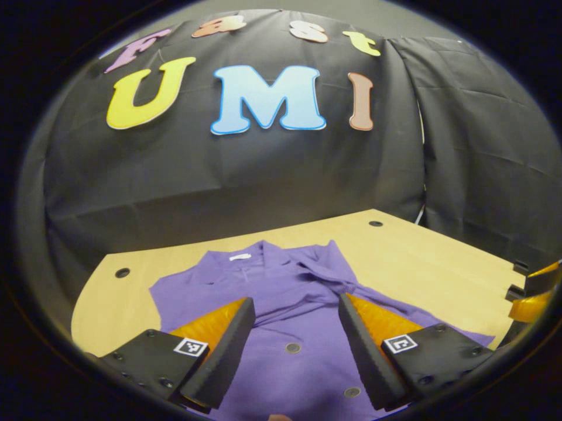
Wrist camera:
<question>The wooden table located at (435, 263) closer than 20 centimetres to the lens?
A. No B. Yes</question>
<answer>A.</answer>
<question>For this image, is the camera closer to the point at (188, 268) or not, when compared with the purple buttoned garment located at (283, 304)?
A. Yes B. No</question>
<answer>B.</answer>
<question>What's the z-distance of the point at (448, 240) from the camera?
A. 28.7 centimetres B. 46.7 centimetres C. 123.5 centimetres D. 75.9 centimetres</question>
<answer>B.</answer>
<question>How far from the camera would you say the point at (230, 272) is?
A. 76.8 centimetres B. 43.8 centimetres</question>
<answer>B.</answer>
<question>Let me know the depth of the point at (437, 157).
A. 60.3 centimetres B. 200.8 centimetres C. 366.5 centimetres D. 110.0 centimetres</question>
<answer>A.</answer>
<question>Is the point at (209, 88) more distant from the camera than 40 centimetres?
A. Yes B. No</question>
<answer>A.</answer>
